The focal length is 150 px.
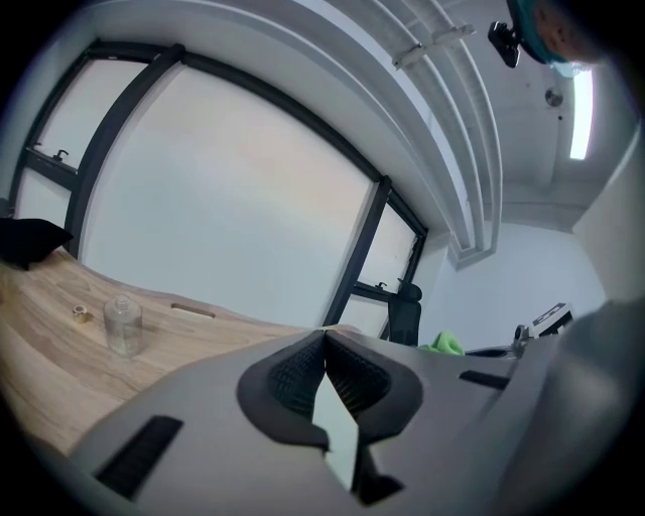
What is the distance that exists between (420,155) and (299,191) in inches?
36.58

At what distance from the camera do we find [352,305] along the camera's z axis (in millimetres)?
1159

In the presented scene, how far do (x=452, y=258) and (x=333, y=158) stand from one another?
1.906m

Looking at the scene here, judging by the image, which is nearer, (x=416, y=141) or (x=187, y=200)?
(x=187, y=200)

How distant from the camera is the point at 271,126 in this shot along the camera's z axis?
25.41 inches

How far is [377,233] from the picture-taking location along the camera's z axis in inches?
44.98

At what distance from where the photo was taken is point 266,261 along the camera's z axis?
2.610 ft

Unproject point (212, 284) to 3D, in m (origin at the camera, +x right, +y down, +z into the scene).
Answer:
(-0.554, 0.136, 0.673)

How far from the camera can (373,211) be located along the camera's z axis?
102.1cm

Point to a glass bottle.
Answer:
(122, 326)

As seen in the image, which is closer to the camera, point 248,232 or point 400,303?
point 248,232

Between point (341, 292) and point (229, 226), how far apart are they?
0.787 metres

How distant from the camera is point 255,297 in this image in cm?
80.0

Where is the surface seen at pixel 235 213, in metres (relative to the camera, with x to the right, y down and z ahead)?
(-0.418, -0.219, 0.670)

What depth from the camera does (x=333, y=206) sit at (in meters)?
0.931

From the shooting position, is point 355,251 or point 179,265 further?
point 355,251

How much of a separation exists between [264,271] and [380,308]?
3.732 feet

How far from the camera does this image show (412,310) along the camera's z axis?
117.1cm
